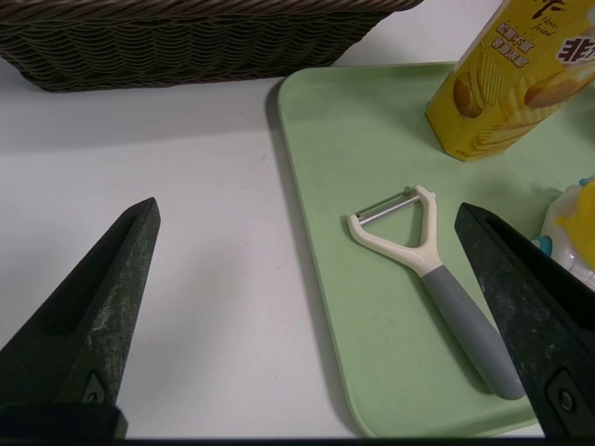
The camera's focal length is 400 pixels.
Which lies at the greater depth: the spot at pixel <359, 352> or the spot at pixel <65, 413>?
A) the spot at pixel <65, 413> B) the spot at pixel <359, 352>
B
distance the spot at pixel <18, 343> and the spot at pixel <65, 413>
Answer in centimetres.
2.1 cm
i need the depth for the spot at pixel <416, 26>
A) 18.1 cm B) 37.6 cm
B
